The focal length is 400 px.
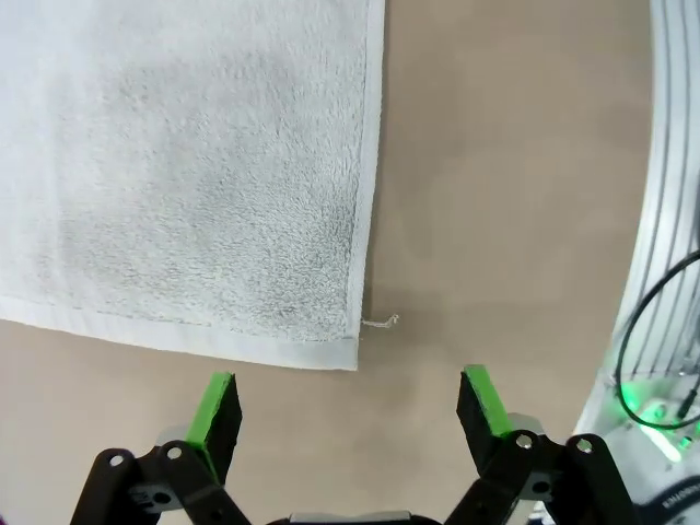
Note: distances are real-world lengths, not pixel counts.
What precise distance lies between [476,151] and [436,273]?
5.7 cm

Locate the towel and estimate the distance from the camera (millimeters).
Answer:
[187, 164], 164 millimeters

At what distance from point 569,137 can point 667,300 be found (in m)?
0.30

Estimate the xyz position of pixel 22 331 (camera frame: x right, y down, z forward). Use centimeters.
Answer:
(-21.7, 4.1, 19.8)

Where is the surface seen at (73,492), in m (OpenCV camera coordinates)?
(-0.245, 0.198, 0.252)

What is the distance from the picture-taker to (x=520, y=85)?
0.487 feet

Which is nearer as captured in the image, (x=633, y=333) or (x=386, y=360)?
(x=386, y=360)

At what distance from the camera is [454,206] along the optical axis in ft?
0.55

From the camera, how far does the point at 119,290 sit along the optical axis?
0.18 m

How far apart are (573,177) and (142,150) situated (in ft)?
0.65

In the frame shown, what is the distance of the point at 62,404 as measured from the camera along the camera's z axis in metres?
0.21

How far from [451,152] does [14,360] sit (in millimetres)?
308

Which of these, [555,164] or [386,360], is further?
[386,360]

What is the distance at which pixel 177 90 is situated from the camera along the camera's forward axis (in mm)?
153

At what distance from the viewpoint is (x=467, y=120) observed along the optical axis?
0.15 meters

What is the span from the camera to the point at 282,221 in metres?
0.17

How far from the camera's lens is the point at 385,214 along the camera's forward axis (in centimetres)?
16.9

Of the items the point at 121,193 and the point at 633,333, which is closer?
the point at 121,193
